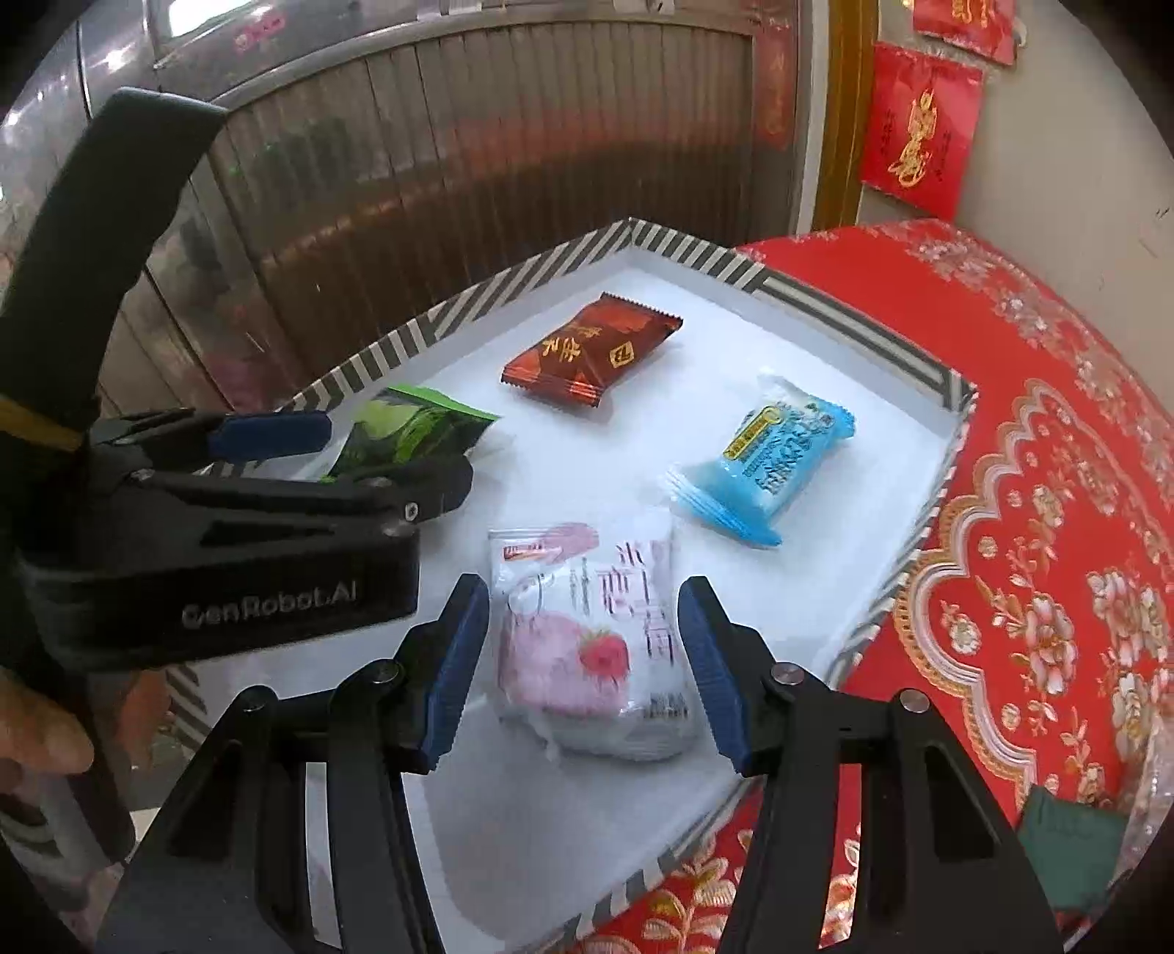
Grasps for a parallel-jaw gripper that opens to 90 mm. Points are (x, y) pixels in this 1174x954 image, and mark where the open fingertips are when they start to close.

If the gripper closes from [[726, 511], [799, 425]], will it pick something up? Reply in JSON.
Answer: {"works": false, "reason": "too_narrow"}

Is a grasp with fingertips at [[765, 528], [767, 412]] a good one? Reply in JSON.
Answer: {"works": false, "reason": "too_narrow"}

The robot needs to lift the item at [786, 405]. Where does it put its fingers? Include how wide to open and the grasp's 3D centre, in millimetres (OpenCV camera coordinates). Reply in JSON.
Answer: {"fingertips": [[707, 426], [828, 505]], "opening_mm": 59, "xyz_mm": [73, -6, 167]}

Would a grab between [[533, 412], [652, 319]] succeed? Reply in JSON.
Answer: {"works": true}

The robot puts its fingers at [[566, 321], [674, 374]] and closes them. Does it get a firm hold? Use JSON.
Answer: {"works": true}

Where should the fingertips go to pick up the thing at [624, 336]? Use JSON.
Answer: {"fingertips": [[535, 333], [679, 390]]}

